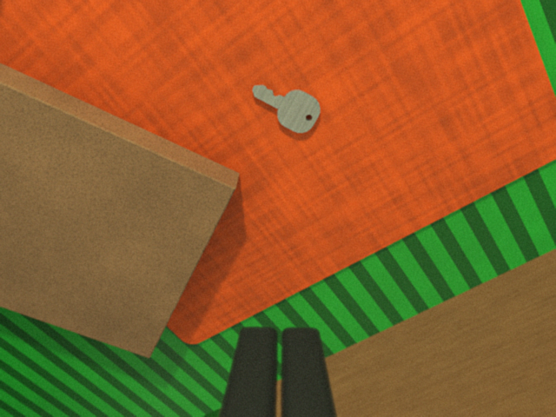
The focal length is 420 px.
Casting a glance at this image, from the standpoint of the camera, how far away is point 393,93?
0.821 feet

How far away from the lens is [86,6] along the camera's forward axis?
0.755 feet

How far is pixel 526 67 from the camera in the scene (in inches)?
9.53

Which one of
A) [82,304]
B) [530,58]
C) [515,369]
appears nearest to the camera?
[530,58]

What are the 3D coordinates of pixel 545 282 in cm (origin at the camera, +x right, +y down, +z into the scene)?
(71.1, 19.8, 111.5)

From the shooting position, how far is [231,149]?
268 mm

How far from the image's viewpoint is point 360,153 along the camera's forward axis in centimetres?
26.8

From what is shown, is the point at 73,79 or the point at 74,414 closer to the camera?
the point at 73,79

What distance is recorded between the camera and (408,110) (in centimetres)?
25.5

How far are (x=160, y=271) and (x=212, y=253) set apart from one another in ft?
0.131

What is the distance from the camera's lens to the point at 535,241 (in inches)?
11.82

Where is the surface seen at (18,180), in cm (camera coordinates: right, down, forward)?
(-15.7, -1.7, 25.3)

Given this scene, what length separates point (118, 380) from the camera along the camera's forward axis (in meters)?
0.375

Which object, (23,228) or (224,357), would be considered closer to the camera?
(23,228)

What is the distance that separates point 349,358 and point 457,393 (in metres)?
0.384

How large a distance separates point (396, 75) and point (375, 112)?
2.4 cm

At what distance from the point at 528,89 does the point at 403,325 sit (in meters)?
1.047

